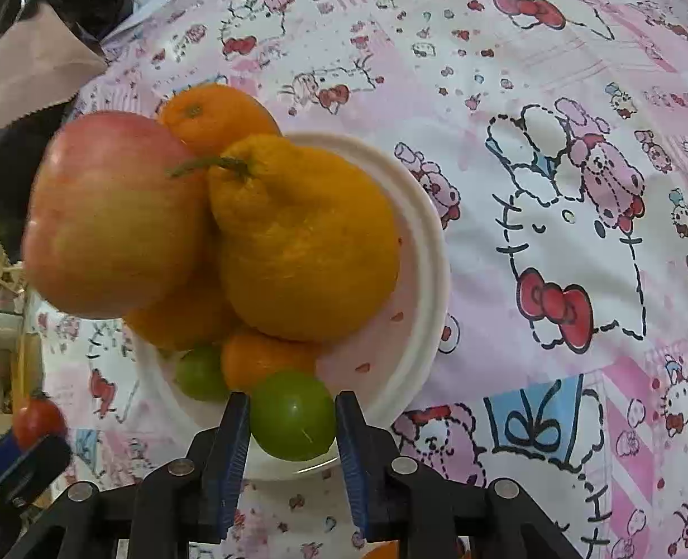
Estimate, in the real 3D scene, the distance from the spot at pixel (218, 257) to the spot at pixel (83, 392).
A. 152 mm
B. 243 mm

B

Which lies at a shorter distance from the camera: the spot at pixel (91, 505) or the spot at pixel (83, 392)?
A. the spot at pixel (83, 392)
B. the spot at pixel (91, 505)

B

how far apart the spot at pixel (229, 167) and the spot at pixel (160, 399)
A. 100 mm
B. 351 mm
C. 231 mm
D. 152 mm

D

